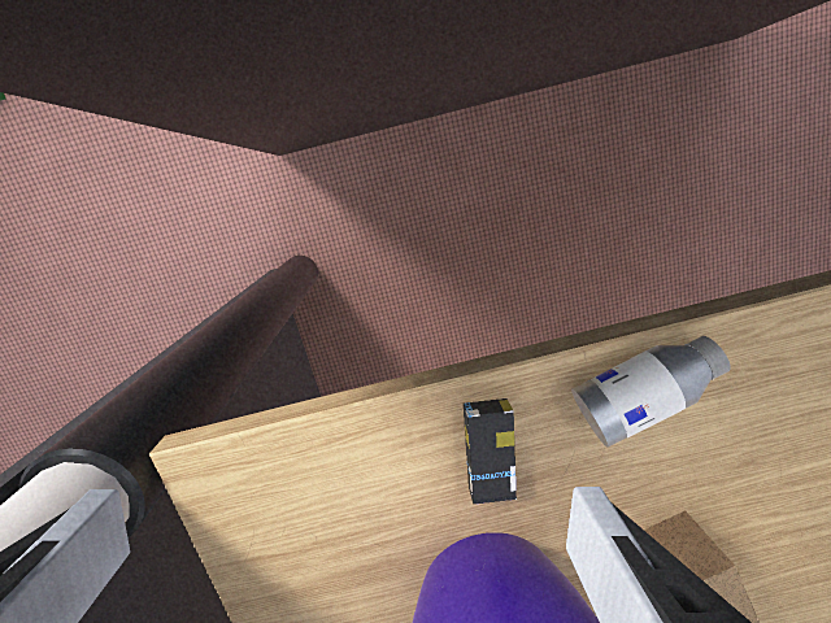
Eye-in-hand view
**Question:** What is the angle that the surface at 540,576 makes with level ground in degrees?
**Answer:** 79°.

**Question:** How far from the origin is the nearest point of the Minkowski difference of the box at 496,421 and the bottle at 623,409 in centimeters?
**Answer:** 4.8 cm.

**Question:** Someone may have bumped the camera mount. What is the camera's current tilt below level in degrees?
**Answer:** 73°.

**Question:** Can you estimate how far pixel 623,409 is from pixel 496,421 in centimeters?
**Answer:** 8.8 cm.

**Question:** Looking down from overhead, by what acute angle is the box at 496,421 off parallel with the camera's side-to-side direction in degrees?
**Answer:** 85°.

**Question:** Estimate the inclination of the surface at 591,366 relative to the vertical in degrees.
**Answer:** 90°.

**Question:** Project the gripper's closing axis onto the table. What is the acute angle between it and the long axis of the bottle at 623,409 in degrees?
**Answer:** 30°.

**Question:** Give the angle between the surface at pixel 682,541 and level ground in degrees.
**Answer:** 90°.

